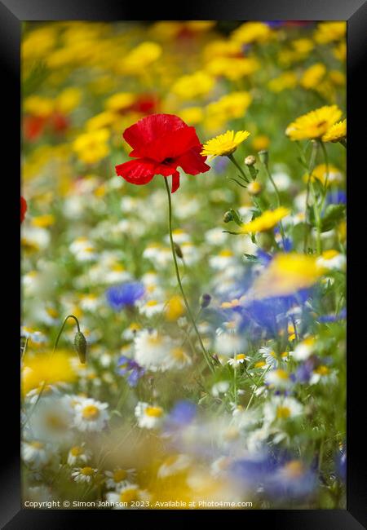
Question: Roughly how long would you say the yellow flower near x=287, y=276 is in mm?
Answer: ~47mm

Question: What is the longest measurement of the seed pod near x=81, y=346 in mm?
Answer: ~22mm

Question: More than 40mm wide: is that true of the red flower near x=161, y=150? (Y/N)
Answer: Y

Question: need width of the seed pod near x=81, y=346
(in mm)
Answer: ~8mm

